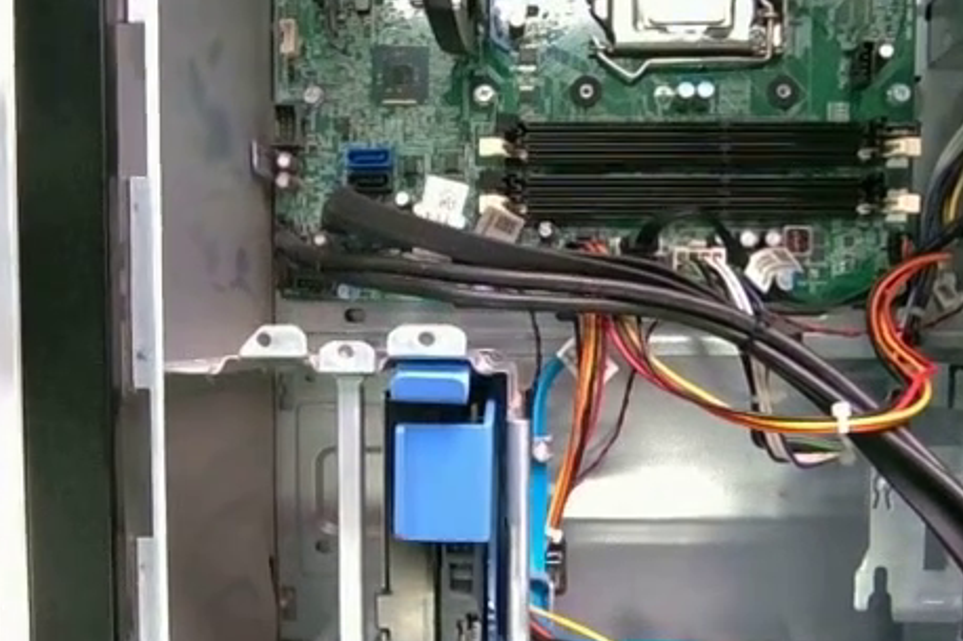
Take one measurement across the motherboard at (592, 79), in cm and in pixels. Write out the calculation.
True size ≈ 24.5 cm
Edge pixels: (277, 77), (916, 82)
Size in pixels = √((916 − 277)² + (82 − 77)²) = 639 px
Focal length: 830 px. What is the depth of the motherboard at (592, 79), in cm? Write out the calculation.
Depth = focal length × true size ÷ size in pixels = 830 × 24.5 ÷ 639 = 31.8 cm
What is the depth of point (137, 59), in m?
0.173
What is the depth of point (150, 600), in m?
0.177
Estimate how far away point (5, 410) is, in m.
0.349
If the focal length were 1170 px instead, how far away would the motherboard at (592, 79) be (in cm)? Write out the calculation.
Depth = focal length × true size ÷ size in pixels = 1170 × 24.5 ÷ 639 = 44.9 cm
